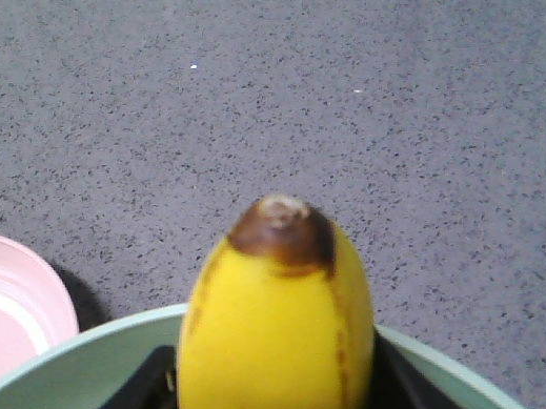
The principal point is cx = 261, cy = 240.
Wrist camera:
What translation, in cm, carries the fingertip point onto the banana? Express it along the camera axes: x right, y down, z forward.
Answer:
[-0.1, -1.6, -3.8]
